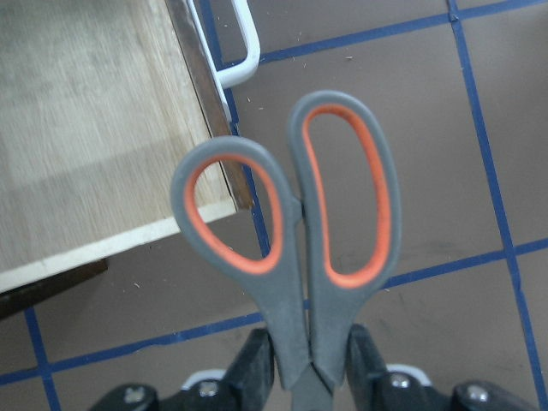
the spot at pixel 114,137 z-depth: 262 millimetres
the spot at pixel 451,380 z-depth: 401 millimetres
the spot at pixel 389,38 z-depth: 391 millimetres
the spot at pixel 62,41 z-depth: 260 millimetres
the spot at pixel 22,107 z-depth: 258 millimetres
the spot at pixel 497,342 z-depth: 401 millimetres
